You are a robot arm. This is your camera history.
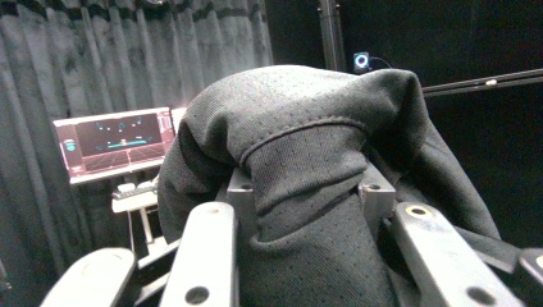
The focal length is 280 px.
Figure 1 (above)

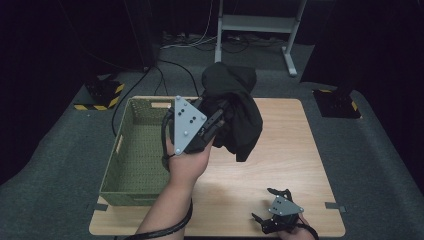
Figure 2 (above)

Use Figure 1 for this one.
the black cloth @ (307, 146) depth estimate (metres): 0.080
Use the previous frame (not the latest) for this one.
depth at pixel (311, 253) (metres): 0.071
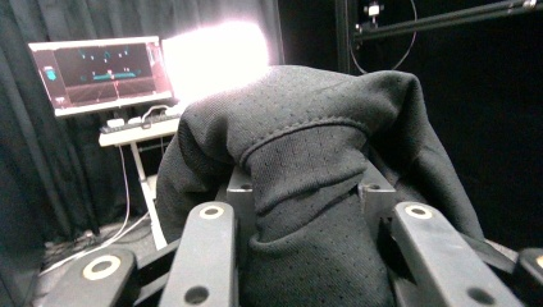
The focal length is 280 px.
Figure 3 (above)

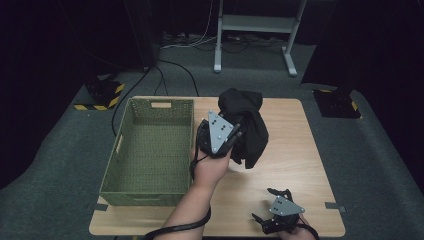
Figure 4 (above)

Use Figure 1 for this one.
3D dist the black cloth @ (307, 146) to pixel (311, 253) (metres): 0.029
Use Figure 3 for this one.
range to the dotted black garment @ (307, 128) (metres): 0.078
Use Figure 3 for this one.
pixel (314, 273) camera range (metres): 0.068
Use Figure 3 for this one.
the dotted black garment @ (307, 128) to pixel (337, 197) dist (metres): 0.021
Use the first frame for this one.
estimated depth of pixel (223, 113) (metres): 0.088
